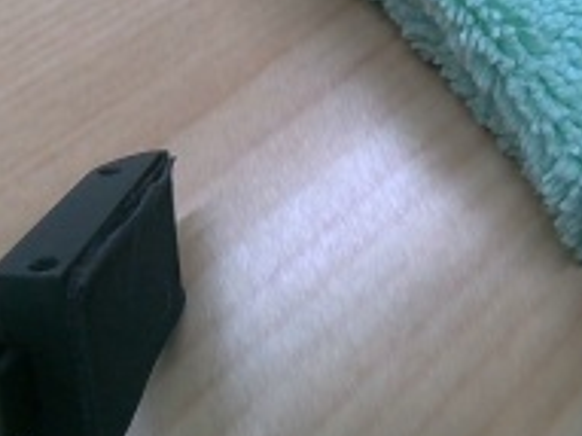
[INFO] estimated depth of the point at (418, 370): 100 mm
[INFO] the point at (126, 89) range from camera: 121 mm
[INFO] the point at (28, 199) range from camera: 115 mm
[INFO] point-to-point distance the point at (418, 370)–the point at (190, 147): 54 mm
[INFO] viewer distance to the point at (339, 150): 114 mm
